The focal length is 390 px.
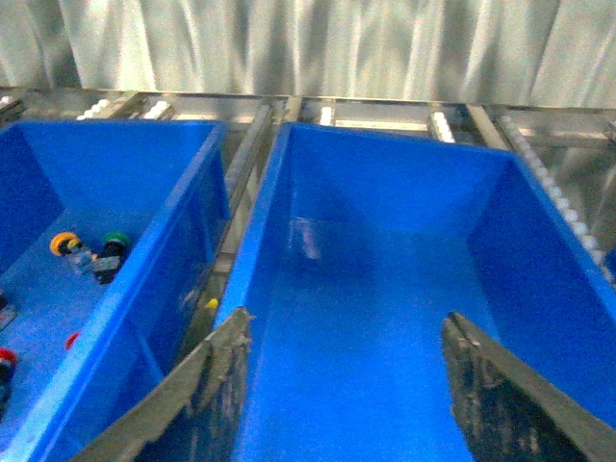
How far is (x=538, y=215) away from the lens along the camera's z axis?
47.6cm

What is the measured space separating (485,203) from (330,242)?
0.262 m

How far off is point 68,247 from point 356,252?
1.442 feet

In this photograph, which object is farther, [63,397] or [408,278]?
[408,278]

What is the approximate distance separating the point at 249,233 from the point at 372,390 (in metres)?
0.238

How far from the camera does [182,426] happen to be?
0.205 ft

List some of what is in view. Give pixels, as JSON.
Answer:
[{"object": "silvery curtain", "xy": [336, 48]}]

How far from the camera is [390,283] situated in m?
0.573

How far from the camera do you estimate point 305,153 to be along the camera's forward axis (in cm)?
60.2

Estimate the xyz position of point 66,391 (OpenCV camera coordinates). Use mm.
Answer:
(-152, 95, 226)

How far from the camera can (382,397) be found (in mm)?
437

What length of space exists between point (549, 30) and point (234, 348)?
1160mm

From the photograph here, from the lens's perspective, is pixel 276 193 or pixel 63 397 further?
pixel 276 193

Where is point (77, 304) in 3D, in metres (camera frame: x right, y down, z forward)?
(-0.323, 0.093, 0.504)

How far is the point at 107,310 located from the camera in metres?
0.277

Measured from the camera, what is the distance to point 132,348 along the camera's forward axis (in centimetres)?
31.8

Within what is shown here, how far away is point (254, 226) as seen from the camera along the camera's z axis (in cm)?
38.7
